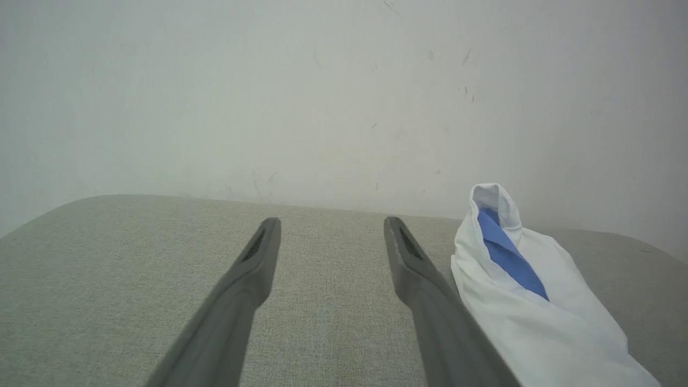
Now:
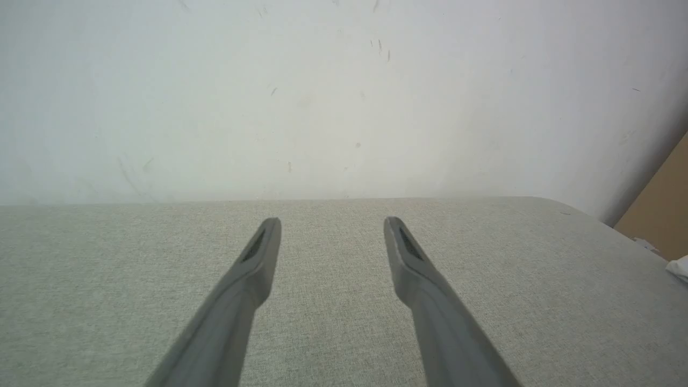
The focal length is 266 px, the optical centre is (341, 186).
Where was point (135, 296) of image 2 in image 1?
[290, 261]
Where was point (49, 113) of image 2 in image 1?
[215, 134]
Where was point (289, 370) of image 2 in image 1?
[398, 319]
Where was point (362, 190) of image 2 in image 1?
[436, 211]
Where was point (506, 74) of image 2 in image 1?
[584, 114]
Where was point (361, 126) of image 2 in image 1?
[441, 155]
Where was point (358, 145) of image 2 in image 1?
[436, 171]
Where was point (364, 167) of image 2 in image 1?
[440, 191]
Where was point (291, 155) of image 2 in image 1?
[379, 176]
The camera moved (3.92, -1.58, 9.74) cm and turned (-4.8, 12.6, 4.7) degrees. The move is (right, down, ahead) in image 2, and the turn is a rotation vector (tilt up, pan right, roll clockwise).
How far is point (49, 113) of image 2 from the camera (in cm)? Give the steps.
In image 1: (215, 134)
Lens distortion: too large to triangulate
Depth by eye: about 34.5 cm
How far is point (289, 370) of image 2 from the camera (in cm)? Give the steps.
In image 1: (398, 319)
Lens distortion: small
Without the rotation = (398, 319) rotated by (4.8, -12.6, -4.7) degrees = (347, 287)
Parallax in y = 287 - 370 = -83 px
Pixels from centre = 287 - 186 = 101 px
Depth = (focal length * move down - pixels from centre * move ahead) / parallax = (266 * (-1.58) - 101 * 9.74) / (-83) = (-420.28 - 983.74) / (-83) = -1404.02 / (-83) = 16.9 cm
